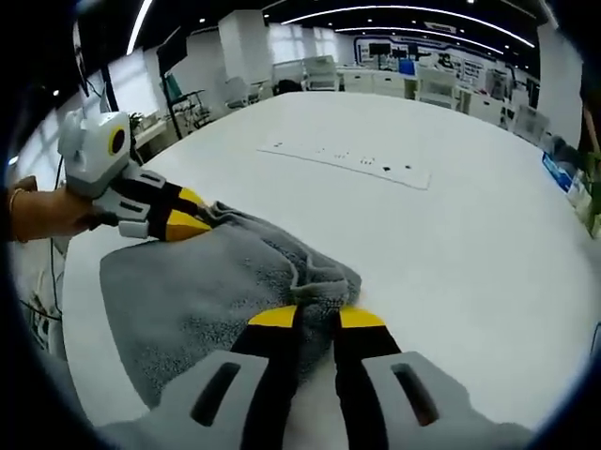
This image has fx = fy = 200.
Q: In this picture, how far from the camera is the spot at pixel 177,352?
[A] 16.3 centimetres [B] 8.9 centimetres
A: [B]
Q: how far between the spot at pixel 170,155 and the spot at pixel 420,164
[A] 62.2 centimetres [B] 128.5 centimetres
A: [A]
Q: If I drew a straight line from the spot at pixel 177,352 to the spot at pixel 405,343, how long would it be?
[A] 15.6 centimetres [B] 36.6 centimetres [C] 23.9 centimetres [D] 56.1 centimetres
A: [A]
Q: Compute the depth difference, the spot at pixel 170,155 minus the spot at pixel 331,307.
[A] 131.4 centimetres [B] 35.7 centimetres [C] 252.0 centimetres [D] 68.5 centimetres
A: [B]
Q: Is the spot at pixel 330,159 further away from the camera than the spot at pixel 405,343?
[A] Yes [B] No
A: [A]
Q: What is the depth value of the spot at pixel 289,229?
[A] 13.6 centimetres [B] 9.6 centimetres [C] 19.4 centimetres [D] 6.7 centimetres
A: [C]
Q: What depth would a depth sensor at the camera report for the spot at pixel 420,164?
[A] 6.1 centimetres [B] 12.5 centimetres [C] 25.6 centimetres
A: [C]
